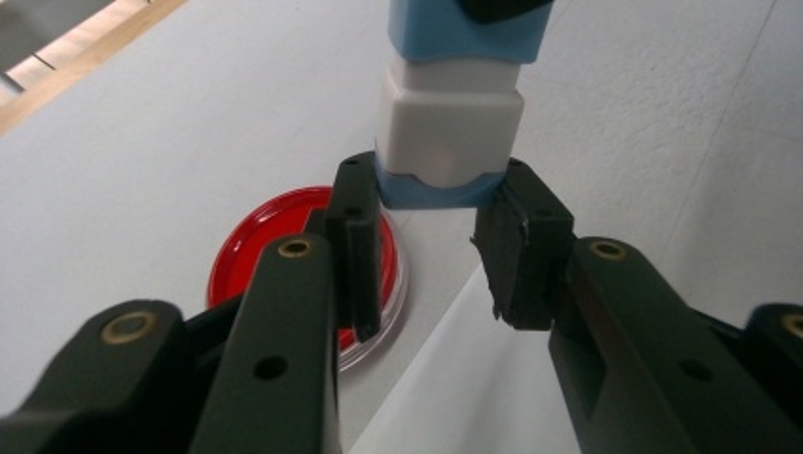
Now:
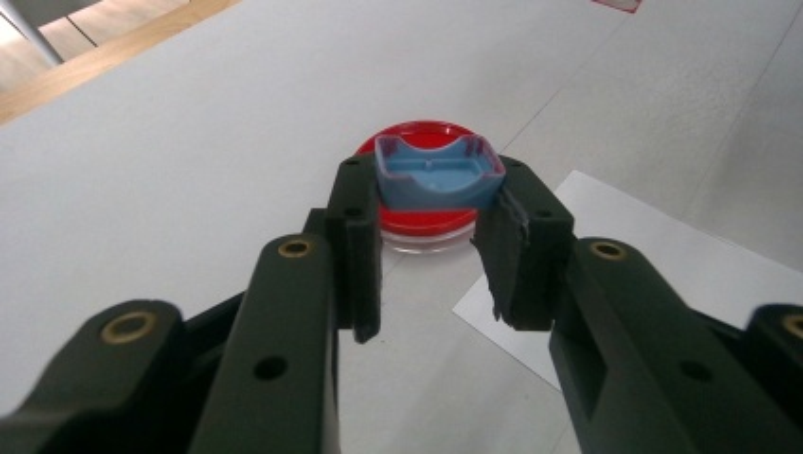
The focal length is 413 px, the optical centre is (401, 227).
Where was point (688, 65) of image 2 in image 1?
[653, 51]
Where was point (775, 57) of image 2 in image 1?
[767, 25]
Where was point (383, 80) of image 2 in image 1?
[277, 122]
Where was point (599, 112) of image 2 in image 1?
[539, 136]
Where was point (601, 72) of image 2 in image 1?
[542, 76]
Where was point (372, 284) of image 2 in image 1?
on the gripper
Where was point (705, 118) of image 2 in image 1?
[677, 128]
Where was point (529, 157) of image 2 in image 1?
[448, 217]
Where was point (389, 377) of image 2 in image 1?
out of view
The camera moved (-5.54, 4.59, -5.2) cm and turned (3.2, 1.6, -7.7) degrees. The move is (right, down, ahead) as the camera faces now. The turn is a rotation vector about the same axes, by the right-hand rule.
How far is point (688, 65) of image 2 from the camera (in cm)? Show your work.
Match in image 1: (653, 51)
Lens distortion: small
Corrected for the turn = (653, 51) rotated by (-3.2, -1.6, 7.7) degrees = (652, 113)
Parallax in y = 113 − 65 = 48 px
Pixels from centre = 113 − 227 = -114 px
Depth = (focal length × move down − pixels from centre × move ahead) / parallax = (413 × 4.59 − (-114) × (-5.2)) / 48 = (1895.67 − 592.8) / 48 = 1302.87 / 48 = 27.1 cm
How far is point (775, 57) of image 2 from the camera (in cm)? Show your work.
Match in image 1: (767, 25)
Lens distortion: small
Corrected for the turn = (767, 25) rotated by (-3.2, -1.6, 7.7) degrees = (760, 104)
Parallax in y = 104 − 57 = 47 px
Pixels from centre = 104 − 227 = -123 px
Depth = (focal length × move down − pixels from centre × move ahead) / parallax = (413 × 4.59 − (-123) × (-5.2)) / 47 = (1895.67 − 639.6) / 47 = 1256.07 / 47 = 26.7 cm
